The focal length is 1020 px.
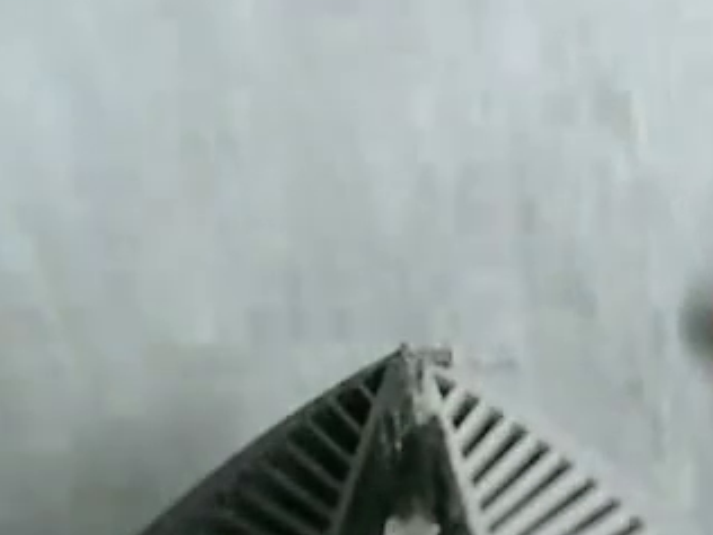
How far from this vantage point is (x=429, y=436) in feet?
0.379

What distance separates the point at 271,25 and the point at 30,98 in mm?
69

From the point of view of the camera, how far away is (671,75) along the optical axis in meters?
0.246

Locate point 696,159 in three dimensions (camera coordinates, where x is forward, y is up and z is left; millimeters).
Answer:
(233, 26, -80)

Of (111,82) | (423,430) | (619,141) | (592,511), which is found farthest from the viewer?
(111,82)

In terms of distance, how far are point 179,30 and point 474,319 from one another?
125 mm

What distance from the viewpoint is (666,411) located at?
0.680 ft

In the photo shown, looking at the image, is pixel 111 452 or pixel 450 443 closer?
pixel 450 443

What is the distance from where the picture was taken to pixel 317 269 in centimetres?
24.3

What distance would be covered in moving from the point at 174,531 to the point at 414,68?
0.185 metres

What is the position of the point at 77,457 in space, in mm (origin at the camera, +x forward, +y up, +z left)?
(234, -42, 61)

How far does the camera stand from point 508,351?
8.74 inches

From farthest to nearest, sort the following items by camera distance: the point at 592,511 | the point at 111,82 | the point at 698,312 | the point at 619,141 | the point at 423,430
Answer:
1. the point at 111,82
2. the point at 619,141
3. the point at 698,312
4. the point at 423,430
5. the point at 592,511

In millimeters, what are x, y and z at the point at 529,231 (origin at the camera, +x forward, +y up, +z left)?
(235, 8, -40)

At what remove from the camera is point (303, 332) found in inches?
9.28

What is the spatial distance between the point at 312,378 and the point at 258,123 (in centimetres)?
7.5

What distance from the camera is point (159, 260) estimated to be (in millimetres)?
254

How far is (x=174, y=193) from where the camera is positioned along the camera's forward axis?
0.263m

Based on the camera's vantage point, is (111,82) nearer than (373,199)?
No

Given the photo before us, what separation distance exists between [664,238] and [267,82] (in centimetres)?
11.3

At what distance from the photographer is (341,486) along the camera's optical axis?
0.351 ft

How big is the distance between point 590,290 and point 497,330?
0.023 metres

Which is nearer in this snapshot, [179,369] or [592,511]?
[592,511]
